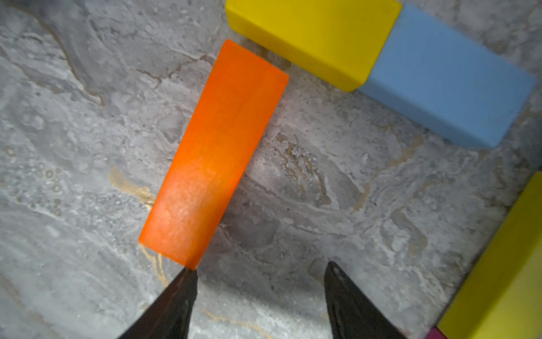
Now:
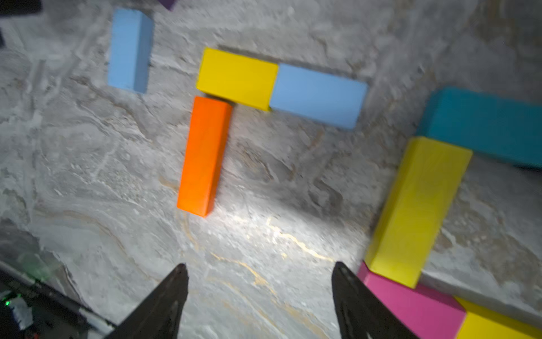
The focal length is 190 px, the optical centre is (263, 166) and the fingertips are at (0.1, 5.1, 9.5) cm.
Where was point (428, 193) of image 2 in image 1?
out of view
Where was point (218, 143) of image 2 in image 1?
[257, 131]
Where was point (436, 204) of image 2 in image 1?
out of view
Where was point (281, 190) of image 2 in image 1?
[340, 222]
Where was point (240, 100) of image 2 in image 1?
[317, 57]
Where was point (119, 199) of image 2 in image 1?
[11, 205]
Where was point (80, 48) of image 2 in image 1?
out of view
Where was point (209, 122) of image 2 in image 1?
[244, 91]
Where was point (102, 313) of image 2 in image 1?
out of view
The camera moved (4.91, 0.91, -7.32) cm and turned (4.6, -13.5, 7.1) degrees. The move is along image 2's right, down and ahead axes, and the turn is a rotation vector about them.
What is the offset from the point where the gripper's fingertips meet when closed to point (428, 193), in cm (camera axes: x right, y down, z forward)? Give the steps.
Match in image 1: out of view, so can't triangulate
Depth by eye ≈ 12.0 cm
Right of the camera = (x - centre x) * depth / focal length = (428 - 263) * 12.0 / 190 = 10.4 cm
Down from the camera = (y - centre y) * depth / focal length = (193 - 166) * 12.0 / 190 = 1.7 cm
Offset = (right, down, depth) - fingertips = (10.4, 1.7, 12.0) - (0.1, 5.1, 9.5) = (10.3, -3.4, 2.5) cm
Between the fingers? no
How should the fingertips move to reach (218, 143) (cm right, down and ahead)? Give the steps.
Match in image 1: (257, 131)
Lens distortion: small
Without the rotation = (257, 131) rotated by (-4.6, 13.5, -7.1) degrees = (299, 144)
Parallax in x = 299 - 218 = 81 px
Pixels from centre = 299 - 263 = 36 px
Depth = (focal length * move right - pixels from centre * move ahead) / parallax = (190 * 4.91 - 36 * (-7.32)) / 81 = (932.9 - (-263.52)) / 81 = 1196.42 / 81 = 14.8 cm
Right of the camera = (x - centre x) * depth / focal length = (218 - 263) * 14.8 / 190 = -3.5 cm
Down from the camera = (y - centre y) * depth / focal length = (143 - 166) * 14.8 / 190 = -1.8 cm
Offset = (right, down, depth) - fingertips = (-3.5, -1.8, 14.8) - (0.1, 5.1, 9.5) = (-3.6, -6.9, 5.3) cm
Between the fingers? no
